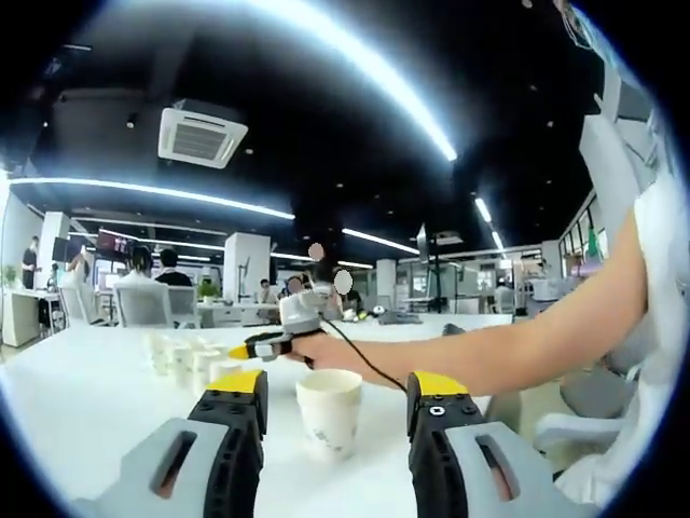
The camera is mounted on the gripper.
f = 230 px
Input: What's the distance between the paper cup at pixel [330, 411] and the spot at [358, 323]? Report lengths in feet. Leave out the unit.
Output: 4.1
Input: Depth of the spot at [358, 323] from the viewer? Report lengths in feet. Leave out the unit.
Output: 4.6
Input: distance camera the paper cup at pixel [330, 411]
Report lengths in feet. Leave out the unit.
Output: 0.6
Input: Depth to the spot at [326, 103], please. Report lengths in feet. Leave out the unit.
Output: 5.9
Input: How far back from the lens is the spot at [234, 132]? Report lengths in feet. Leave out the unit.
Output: 5.8
